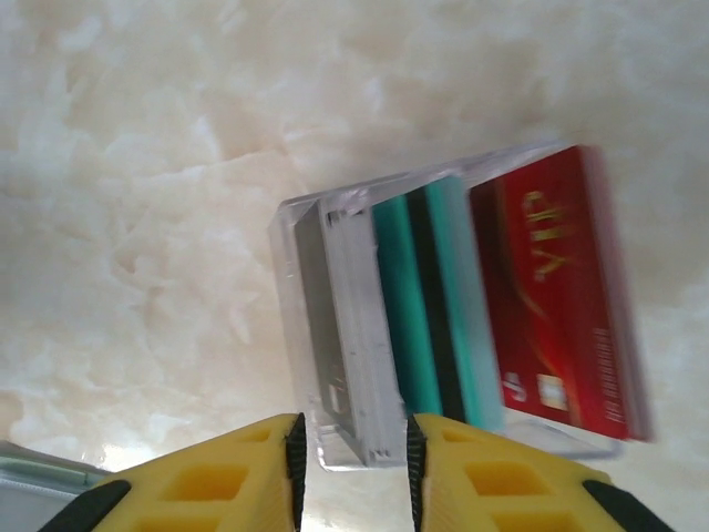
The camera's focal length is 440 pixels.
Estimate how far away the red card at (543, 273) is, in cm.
14.3
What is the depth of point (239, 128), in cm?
21.6
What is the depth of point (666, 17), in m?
0.195
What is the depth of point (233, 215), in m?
0.215
